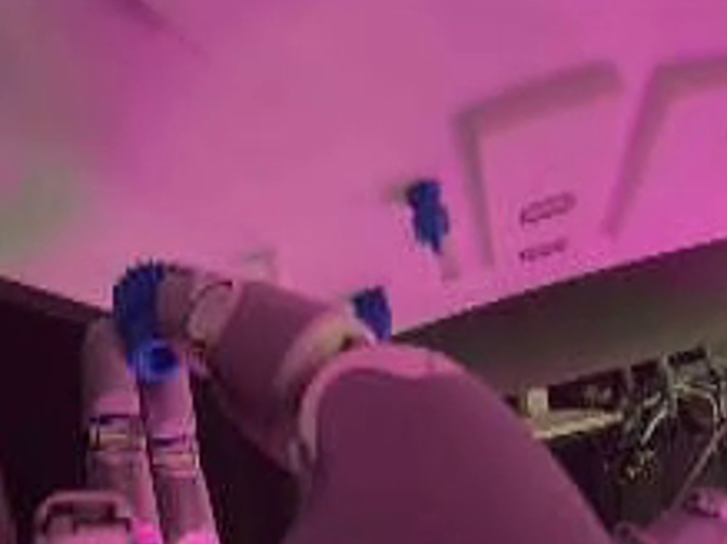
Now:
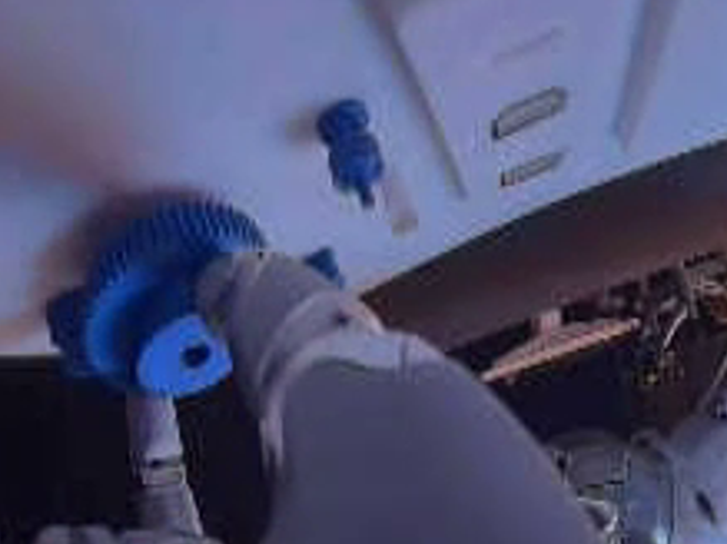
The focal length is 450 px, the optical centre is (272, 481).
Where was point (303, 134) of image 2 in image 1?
[393, 198]
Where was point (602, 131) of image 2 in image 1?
[598, 228]
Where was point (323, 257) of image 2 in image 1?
[374, 295]
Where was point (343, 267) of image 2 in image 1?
[392, 304]
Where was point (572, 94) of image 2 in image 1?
[579, 199]
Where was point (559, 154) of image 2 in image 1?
[564, 241]
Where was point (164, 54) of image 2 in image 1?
[340, 120]
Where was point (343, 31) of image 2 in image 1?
[443, 135]
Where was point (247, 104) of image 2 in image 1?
[372, 165]
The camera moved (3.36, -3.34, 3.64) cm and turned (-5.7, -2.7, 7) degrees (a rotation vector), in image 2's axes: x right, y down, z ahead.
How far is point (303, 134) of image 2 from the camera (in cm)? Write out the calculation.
In image 1: (393, 198)
Lens distortion: too large to triangulate
Depth ≈ 10.3 cm
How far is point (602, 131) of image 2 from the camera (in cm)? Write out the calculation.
In image 1: (598, 228)
Lens distortion: too large to triangulate
Depth ≈ 11.2 cm
